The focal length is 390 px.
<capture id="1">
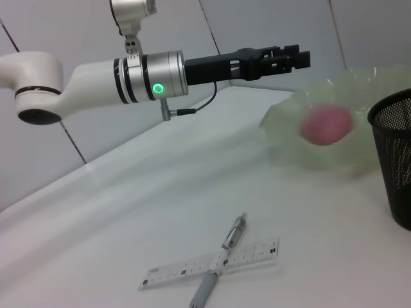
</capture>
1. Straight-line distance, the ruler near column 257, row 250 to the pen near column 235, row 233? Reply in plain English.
They're about 58 mm apart.
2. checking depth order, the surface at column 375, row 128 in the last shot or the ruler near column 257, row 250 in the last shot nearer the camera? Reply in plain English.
Closer: the surface at column 375, row 128 in the last shot
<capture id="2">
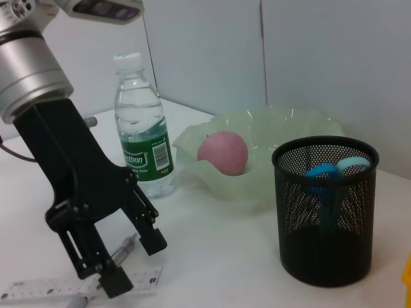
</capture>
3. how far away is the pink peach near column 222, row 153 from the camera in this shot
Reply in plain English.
The pink peach near column 222, row 153 sits about 489 mm away.
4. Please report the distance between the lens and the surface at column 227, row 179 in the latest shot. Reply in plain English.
I'd say 429 mm.
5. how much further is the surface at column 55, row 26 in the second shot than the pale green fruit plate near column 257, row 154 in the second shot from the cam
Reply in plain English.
Looks like 220 mm.
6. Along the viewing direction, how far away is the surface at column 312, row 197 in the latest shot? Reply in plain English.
Estimated at 297 mm.
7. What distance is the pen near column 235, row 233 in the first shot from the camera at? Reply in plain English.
That's 427 mm.
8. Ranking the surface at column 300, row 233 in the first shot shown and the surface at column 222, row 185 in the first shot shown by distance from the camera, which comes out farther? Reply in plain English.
The surface at column 222, row 185 in the first shot shown, it's more distant.
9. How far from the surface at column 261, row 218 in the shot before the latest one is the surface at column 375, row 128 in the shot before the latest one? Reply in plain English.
Looks like 177 mm.
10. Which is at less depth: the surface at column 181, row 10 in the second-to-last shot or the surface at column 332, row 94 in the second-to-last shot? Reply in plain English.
Going with the surface at column 332, row 94 in the second-to-last shot.
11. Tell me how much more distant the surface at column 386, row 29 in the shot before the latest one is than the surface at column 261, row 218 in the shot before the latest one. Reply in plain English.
72 mm farther.
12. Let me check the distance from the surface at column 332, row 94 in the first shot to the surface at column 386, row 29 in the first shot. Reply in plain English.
112 mm or so.
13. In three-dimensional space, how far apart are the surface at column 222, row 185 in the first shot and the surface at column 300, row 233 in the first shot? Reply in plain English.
Just about 170 mm.
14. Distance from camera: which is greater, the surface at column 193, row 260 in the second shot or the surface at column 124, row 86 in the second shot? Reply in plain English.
the surface at column 124, row 86 in the second shot
